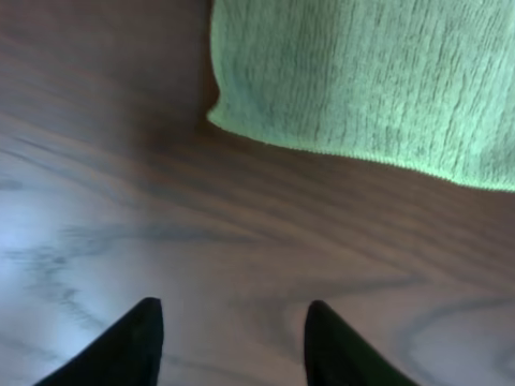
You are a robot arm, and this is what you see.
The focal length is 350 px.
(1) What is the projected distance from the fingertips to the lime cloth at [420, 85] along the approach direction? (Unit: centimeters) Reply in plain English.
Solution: In the gripper's forward direction, the gap from the tips to the lime cloth at [420, 85] measures 12.0 cm.
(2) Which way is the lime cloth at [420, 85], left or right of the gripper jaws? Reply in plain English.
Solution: To grasp the lime cloth at [420, 85], the jaws have to slide right.
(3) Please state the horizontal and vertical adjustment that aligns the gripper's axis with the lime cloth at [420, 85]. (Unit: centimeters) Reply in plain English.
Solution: The alignment correction needed for the lime cloth at [420, 85] in the gripper's frame is 10.1 cm right and 4.3 cm up.
